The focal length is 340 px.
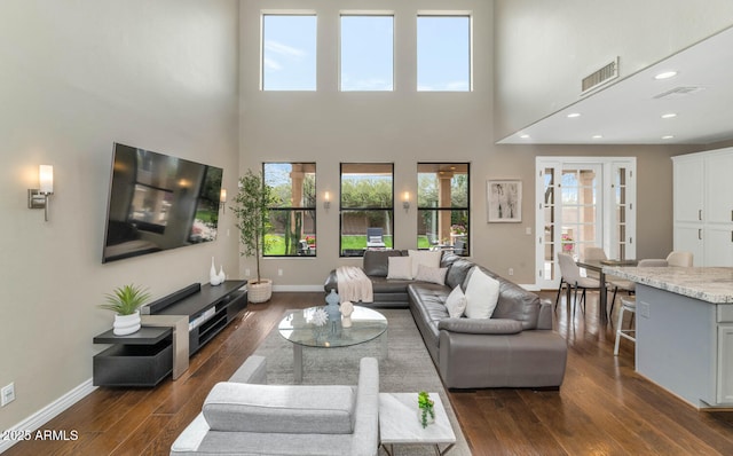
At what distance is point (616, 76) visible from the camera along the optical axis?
3.32m

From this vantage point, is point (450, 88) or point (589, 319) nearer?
point (589, 319)

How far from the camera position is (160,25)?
3.98 metres

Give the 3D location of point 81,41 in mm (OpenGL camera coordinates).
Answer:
(-2400, 1569, -2881)

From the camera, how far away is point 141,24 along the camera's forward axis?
362 cm

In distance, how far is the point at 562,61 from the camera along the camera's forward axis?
4.24 meters

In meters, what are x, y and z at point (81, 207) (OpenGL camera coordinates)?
(-2.44, 0.17, -2.93)

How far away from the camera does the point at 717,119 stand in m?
4.67

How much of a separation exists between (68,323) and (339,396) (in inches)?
104

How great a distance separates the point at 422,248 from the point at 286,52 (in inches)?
186

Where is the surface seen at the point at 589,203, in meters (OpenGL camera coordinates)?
(4.41, 0.49, -6.77)

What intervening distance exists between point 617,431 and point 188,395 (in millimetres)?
3364

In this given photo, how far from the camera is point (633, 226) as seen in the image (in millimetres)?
6602

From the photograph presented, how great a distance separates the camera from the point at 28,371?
2.44 metres

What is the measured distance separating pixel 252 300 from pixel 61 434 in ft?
11.6

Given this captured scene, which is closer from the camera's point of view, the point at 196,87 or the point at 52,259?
the point at 52,259

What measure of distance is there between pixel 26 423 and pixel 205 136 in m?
3.94

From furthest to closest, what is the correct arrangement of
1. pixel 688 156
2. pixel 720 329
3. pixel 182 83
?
1. pixel 688 156
2. pixel 182 83
3. pixel 720 329

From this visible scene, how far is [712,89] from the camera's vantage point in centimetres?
351

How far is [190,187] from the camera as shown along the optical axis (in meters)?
4.39

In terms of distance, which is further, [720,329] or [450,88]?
[450,88]

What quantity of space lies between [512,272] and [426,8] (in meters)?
5.46

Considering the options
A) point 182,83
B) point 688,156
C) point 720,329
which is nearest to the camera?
point 720,329
